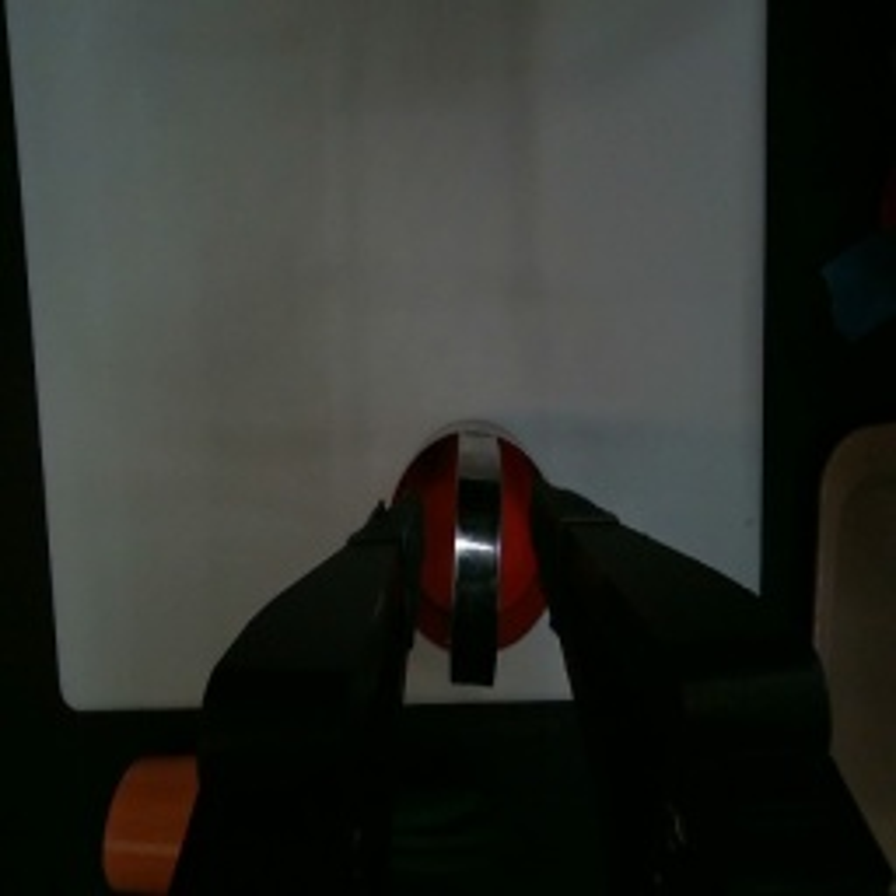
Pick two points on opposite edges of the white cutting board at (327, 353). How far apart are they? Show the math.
Real size ≈ 27.1 cm
Edges: (36, 353), (761, 353)
Apparent size = 761 − 36 = 725 px
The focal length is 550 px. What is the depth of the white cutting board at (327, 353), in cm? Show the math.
Depth = focal length × real size ÷ apparent size = 550 × 27.1 ÷ 725 = 20.6 cm
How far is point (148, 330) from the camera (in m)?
0.205
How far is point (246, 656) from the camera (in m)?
0.076
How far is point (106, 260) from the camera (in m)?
0.204
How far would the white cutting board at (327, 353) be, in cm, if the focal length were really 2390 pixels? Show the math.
Depth = focal length × real size ÷ apparent size = 2390 × 27.1 ÷ 725 = 89.3 cm
